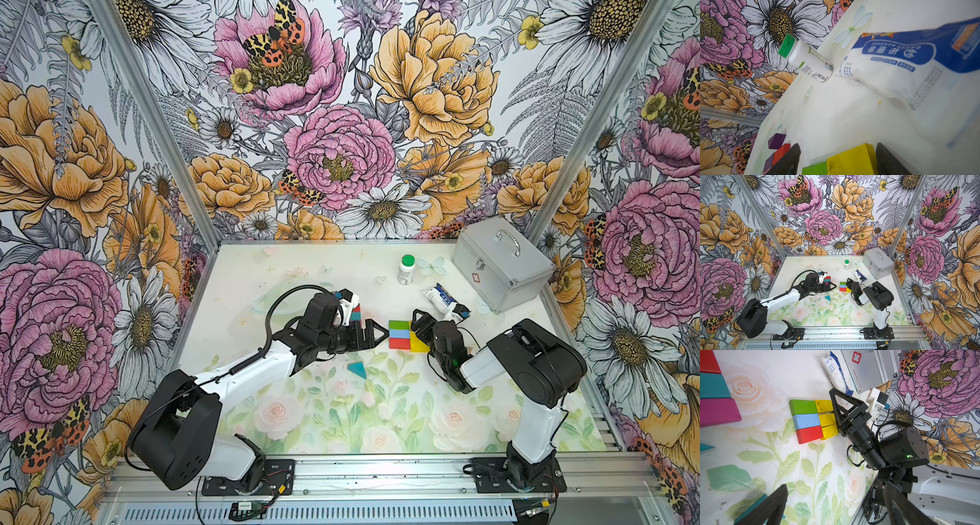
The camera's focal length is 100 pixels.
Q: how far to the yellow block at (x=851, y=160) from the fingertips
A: about 0.025 m
